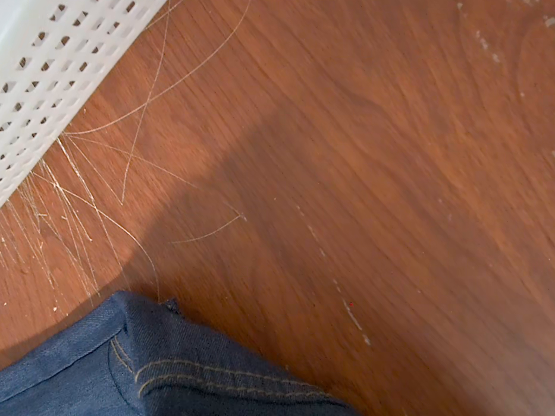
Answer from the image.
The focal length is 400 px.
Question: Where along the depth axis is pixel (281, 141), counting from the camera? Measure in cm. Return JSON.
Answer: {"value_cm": 18.5}

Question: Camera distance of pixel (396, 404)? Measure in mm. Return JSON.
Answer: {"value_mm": 180}

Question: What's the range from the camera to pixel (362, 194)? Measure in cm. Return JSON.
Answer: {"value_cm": 17.9}

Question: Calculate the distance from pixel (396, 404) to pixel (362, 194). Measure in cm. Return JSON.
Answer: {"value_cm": 8.7}

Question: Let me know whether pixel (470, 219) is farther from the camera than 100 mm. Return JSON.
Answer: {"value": true}

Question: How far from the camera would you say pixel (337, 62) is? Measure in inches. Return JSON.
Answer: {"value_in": 7.0}

